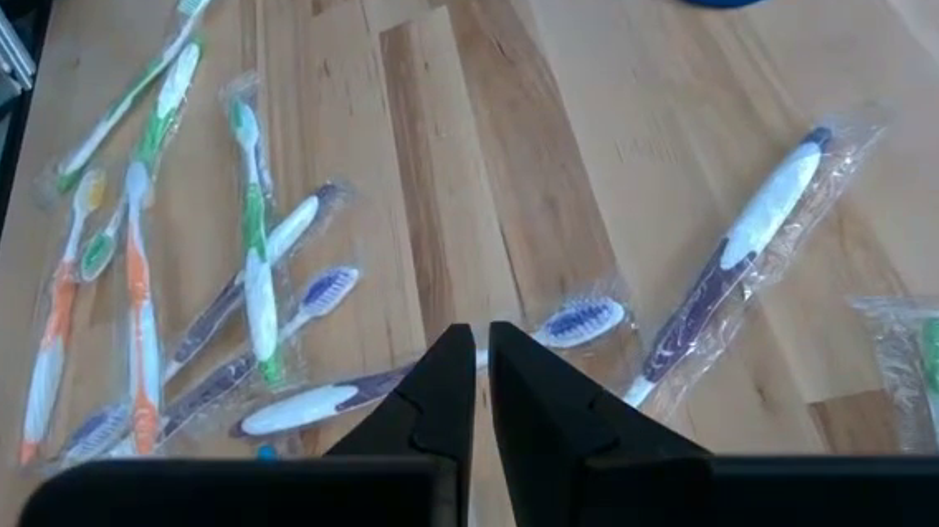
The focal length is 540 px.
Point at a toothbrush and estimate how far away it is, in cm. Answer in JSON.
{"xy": [90, 190], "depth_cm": 35.1}
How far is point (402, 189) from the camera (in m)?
0.271
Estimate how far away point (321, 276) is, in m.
0.262
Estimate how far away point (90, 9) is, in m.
0.463
